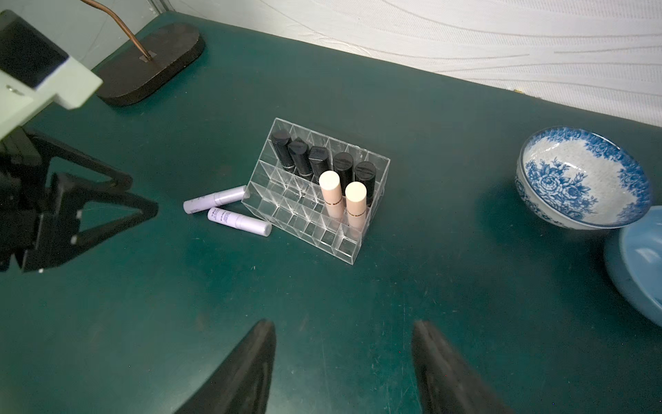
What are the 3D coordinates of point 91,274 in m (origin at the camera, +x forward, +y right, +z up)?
(0.289, -0.308, -0.084)

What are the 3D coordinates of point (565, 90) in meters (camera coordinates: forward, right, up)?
(0.356, 0.351, 0.160)

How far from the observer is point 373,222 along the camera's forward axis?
0.973ft

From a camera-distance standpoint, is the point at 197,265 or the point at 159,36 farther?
the point at 159,36

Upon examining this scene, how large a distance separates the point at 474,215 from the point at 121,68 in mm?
649

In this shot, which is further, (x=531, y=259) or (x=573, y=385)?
(x=531, y=259)

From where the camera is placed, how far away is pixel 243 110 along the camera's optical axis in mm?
400

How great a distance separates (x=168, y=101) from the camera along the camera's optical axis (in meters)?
0.421

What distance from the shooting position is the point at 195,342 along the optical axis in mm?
249

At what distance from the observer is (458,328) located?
24.0 cm

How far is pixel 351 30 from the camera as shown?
0.429 meters

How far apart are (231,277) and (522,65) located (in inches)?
19.95

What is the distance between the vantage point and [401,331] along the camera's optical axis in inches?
9.52

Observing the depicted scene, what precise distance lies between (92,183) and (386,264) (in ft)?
0.905

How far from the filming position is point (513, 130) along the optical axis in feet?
1.132

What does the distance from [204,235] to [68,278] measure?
0.169m

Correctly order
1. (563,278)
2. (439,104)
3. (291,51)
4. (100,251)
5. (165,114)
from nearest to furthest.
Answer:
(563,278) → (100,251) → (439,104) → (165,114) → (291,51)
